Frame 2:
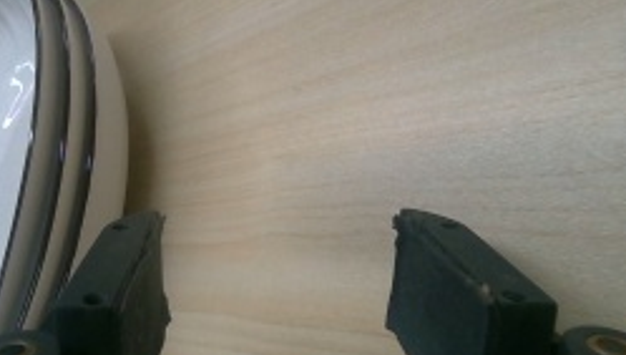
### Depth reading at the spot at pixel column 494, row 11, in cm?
12.1 centimeters

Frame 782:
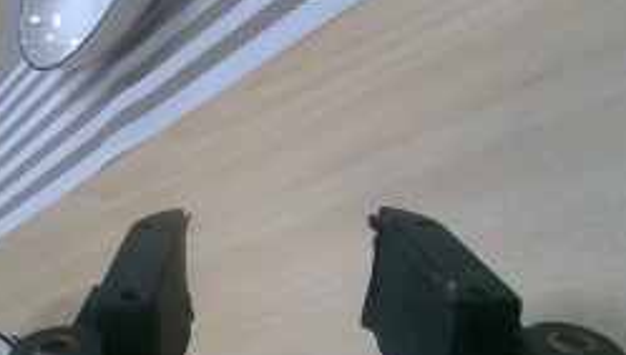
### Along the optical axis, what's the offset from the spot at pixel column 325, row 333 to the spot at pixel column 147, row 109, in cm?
9.8 centimeters

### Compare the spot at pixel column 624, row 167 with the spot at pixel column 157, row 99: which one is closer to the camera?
The spot at pixel column 624, row 167

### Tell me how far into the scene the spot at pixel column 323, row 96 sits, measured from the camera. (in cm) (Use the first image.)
14.6 centimeters

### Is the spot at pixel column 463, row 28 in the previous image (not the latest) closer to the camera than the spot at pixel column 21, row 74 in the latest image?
Yep

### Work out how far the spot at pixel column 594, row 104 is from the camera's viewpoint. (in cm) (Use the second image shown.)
13.6 centimeters

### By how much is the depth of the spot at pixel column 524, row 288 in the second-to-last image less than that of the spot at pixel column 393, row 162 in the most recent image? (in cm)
9.4 centimeters

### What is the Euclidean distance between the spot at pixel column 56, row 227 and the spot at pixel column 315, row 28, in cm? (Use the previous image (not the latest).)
9.1 centimeters

